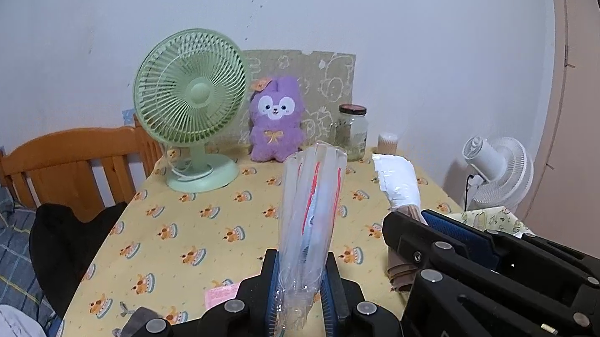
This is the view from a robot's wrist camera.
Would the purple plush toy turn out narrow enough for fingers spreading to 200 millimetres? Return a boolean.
True

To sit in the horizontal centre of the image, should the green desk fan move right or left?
right

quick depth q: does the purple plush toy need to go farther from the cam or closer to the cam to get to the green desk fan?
closer

